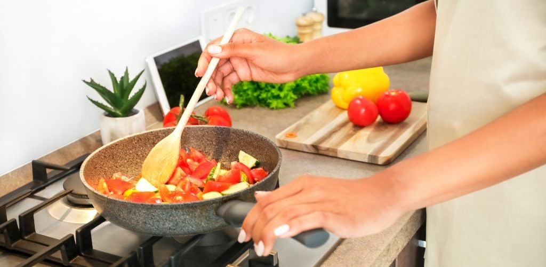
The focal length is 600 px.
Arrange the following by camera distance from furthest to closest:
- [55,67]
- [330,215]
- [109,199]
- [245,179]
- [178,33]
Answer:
[178,33], [55,67], [245,179], [109,199], [330,215]

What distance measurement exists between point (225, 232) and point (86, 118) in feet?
1.82

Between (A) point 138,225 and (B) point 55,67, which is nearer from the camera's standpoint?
(A) point 138,225

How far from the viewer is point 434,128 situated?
105 cm

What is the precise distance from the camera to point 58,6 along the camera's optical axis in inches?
48.4

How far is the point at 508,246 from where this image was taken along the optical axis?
40.0 inches

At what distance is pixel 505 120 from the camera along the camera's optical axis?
711mm

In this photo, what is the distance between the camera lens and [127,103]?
4.18 ft

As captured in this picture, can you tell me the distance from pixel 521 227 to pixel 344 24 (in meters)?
1.02

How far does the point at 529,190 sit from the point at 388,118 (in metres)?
0.49

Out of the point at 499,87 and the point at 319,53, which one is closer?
the point at 499,87

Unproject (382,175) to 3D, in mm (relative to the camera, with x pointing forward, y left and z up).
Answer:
(688, -125, -48)

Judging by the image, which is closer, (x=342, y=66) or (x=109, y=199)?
(x=109, y=199)

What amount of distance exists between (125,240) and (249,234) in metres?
0.37

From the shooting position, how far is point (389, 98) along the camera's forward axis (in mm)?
1393

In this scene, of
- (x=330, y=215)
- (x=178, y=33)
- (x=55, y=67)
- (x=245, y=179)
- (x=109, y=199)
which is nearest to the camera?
(x=330, y=215)

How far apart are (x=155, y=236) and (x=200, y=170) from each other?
6.9 inches

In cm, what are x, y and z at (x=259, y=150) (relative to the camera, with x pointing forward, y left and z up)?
(107, 2, -3)

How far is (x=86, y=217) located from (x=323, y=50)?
0.52 metres

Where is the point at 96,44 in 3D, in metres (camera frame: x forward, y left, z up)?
(1.34, 0.39, 0.20)

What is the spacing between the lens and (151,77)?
149 centimetres

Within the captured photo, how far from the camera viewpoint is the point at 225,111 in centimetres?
141

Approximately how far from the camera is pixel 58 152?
1294 millimetres
